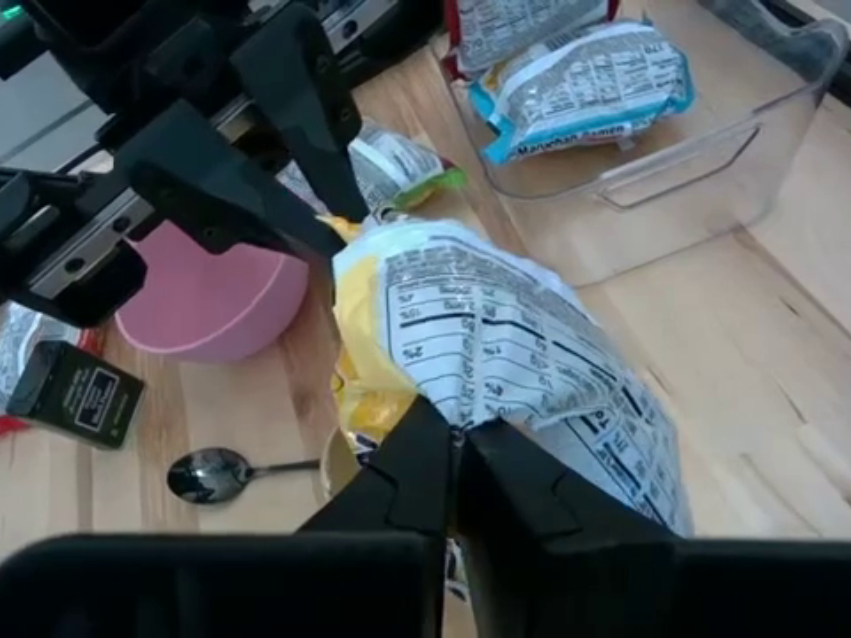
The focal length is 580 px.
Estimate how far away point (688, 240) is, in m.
0.34
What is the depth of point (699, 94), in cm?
39.0
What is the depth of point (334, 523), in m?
0.06
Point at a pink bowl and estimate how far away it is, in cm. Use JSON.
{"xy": [213, 307], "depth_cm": 45.5}
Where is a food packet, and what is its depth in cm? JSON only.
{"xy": [600, 80], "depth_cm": 36.7}
